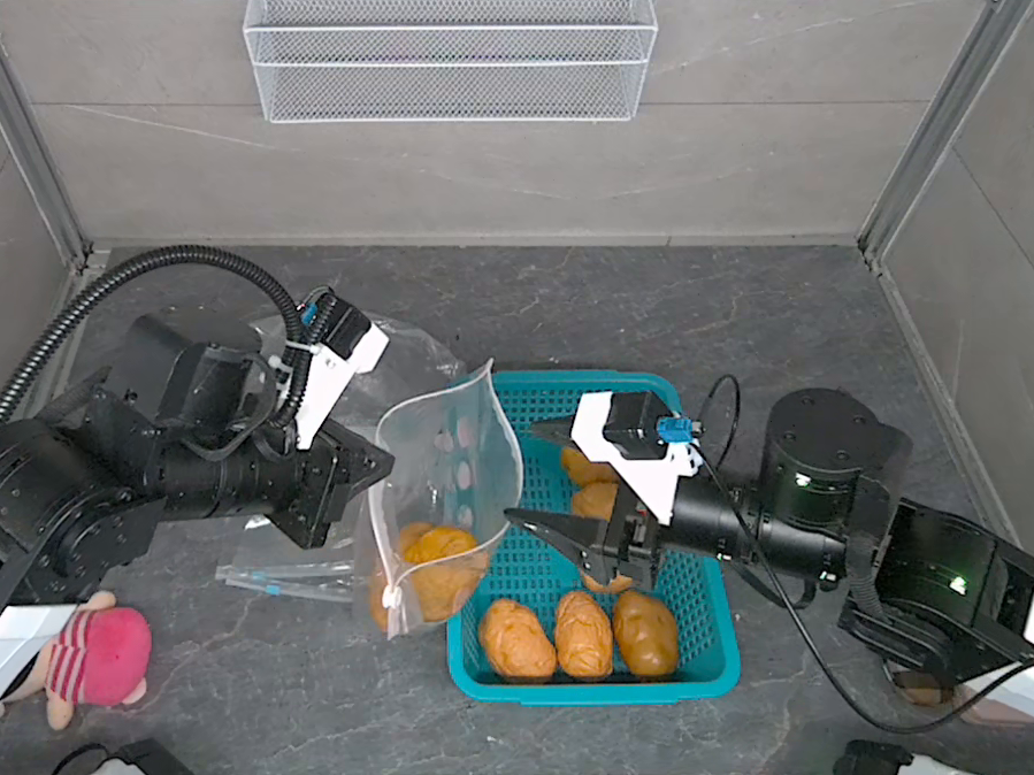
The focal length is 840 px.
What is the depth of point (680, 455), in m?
0.471
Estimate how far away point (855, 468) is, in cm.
42.6
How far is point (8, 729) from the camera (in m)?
0.816
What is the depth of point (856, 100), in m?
1.078
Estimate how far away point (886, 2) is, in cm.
99.3
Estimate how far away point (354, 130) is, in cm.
110.8
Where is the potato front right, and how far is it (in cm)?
(644, 630), 82.5 cm
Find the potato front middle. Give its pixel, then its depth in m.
(582, 637), 0.815 m
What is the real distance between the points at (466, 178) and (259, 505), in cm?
76.3
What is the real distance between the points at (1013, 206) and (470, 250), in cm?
68.2
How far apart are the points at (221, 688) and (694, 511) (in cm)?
56.1
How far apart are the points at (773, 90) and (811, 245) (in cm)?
28.7
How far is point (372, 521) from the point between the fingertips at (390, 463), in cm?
4.3
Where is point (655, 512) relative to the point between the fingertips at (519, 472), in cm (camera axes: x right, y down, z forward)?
7.5, 1.1, -7.2
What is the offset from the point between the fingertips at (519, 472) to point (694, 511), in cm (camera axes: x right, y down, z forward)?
10.0, 1.2, -6.6
